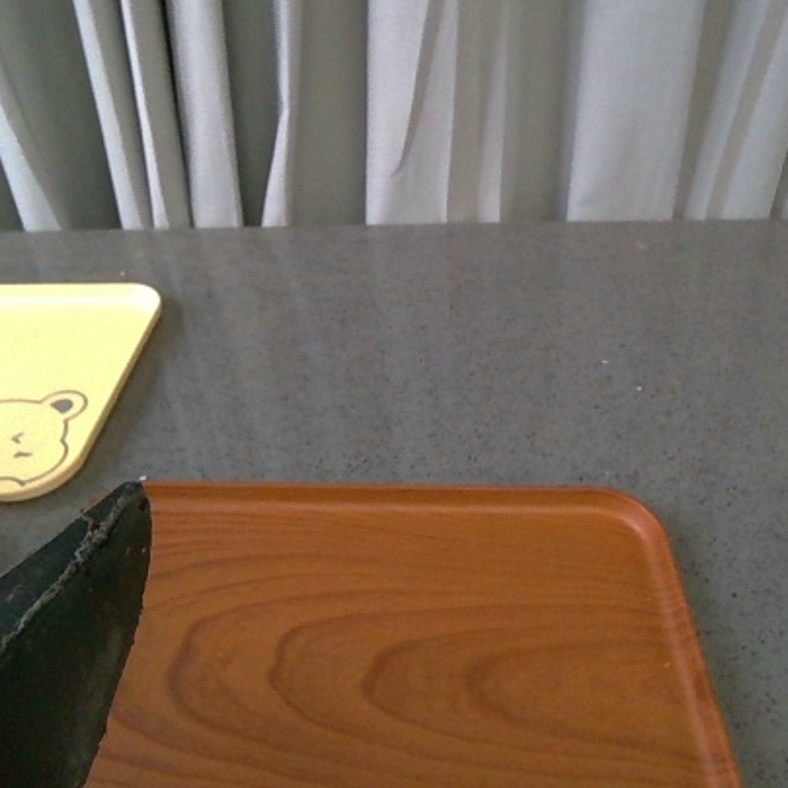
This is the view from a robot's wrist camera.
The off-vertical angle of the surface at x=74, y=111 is 1°.
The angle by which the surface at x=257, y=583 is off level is 0°.
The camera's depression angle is 38°.
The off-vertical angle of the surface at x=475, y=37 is 5°.
